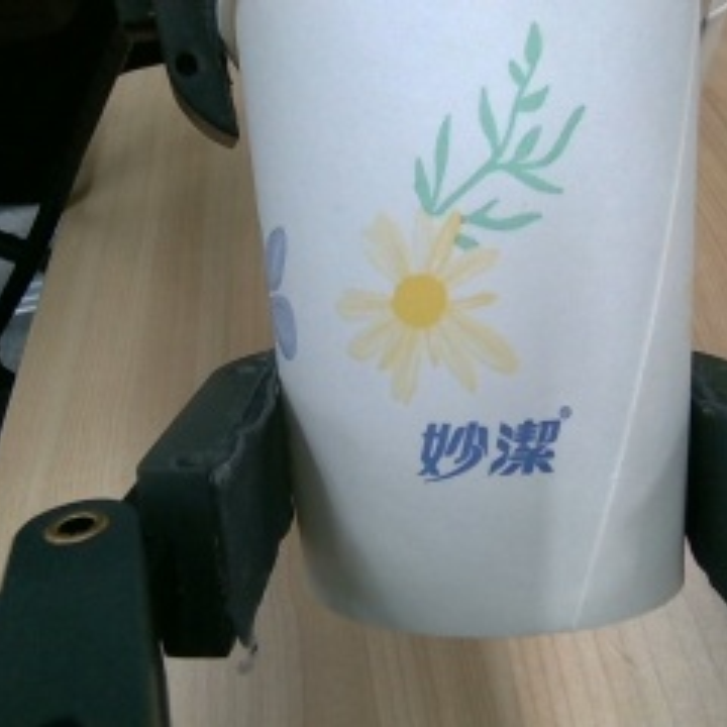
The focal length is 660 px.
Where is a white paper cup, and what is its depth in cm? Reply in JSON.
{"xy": [474, 128], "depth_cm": 6.2}
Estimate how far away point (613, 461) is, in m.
0.073
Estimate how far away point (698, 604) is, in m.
0.188
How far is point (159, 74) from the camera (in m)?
0.438
